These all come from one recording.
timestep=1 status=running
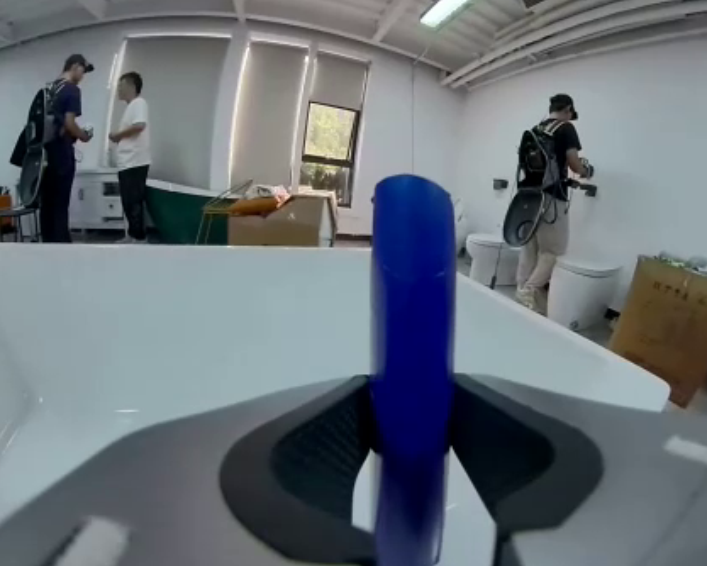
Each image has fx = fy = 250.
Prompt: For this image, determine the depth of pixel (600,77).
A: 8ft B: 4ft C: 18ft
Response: B

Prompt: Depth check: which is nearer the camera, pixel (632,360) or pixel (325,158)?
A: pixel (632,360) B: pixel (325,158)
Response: A

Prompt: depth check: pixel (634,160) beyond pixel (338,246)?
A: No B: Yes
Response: A

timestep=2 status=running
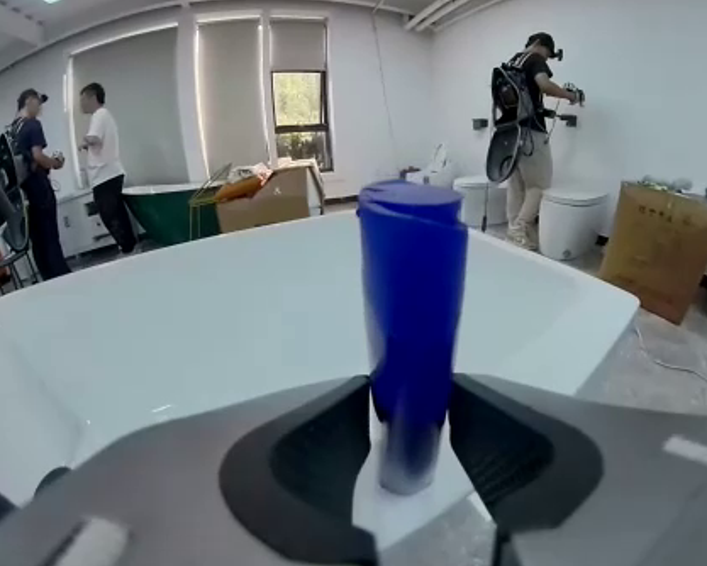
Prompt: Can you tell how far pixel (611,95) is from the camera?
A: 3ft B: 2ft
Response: A

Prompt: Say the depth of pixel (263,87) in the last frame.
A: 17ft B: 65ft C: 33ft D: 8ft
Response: D

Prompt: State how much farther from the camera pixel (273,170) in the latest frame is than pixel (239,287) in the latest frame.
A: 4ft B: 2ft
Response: A

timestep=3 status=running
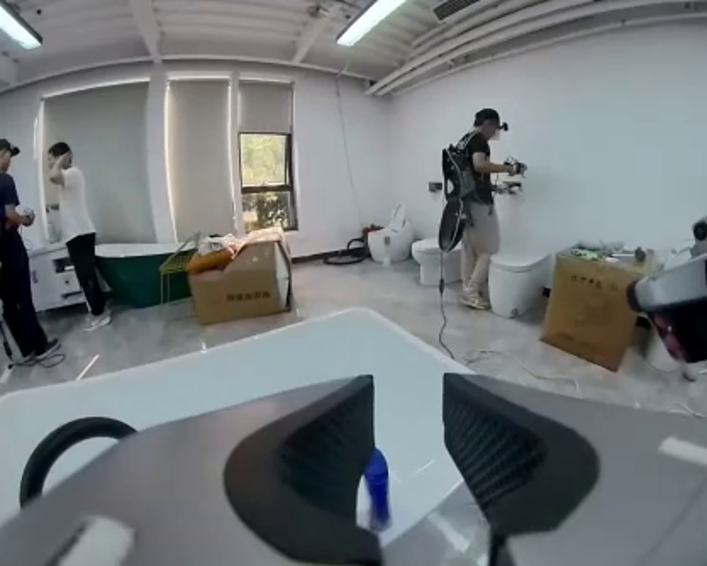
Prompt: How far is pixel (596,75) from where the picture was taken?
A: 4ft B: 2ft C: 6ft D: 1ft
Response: A

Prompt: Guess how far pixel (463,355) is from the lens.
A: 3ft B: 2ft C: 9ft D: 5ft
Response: D

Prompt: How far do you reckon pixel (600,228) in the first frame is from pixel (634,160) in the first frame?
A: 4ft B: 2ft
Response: B

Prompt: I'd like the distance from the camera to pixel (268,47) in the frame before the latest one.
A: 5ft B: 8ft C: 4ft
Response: B

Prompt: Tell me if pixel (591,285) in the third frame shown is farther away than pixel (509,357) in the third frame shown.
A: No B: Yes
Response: A

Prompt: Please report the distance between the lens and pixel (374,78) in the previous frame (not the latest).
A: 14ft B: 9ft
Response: B

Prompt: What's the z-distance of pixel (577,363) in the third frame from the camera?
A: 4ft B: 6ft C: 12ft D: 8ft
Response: A

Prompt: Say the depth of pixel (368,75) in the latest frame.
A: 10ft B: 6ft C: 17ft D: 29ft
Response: A

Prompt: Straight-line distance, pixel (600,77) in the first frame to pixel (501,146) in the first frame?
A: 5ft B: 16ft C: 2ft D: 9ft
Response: A

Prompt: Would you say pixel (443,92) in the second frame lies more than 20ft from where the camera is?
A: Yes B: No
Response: B

